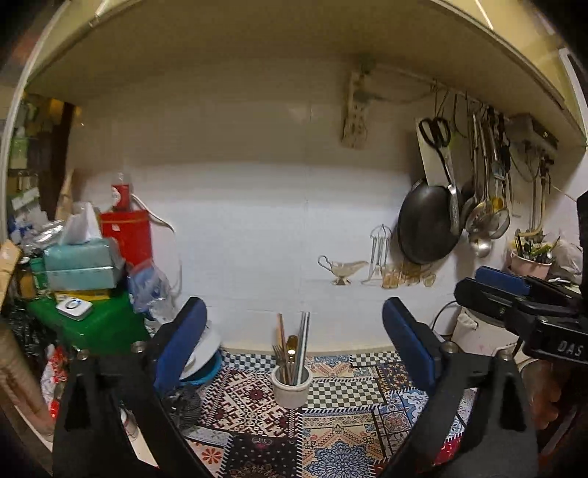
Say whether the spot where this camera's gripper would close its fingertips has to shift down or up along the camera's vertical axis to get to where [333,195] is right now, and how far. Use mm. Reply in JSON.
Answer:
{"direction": "up", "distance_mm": 136}

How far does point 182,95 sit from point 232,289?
0.547 meters

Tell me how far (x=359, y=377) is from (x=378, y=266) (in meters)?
0.323

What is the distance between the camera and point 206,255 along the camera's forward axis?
1.814 feet

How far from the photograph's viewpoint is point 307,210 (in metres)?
0.539

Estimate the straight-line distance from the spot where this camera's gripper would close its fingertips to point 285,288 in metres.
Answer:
0.457

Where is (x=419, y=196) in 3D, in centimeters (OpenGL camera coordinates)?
(29.0, 9.3, -46.3)

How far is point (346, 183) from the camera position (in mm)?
528

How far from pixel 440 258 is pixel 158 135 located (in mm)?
840

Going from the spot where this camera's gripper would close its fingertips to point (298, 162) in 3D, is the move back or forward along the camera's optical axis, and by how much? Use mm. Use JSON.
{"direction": "forward", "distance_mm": 385}

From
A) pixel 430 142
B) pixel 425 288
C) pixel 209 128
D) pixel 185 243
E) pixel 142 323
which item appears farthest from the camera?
pixel 425 288

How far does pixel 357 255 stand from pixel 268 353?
380 millimetres

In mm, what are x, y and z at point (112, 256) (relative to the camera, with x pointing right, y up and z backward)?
(-393, -41, -370)

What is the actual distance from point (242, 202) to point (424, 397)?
701 mm

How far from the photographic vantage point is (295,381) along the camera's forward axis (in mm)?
454

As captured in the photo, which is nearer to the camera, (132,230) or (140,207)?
(132,230)

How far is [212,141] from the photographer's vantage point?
1.630 feet

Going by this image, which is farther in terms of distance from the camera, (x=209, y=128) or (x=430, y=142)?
(x=209, y=128)

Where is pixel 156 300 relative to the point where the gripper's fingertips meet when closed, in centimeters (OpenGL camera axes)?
(-30.0, -10.2, -27.9)

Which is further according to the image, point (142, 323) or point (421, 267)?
point (421, 267)

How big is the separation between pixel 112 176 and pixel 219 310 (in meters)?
0.519

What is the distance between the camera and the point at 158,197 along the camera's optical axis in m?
0.518

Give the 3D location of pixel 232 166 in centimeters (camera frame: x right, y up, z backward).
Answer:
(-15.1, 17.0, -51.2)

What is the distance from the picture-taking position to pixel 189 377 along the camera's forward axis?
428 millimetres

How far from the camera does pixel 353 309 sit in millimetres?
595

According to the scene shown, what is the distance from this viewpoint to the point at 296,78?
0.468 m

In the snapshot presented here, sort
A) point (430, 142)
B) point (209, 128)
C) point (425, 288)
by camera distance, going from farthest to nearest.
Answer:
point (425, 288) > point (209, 128) > point (430, 142)
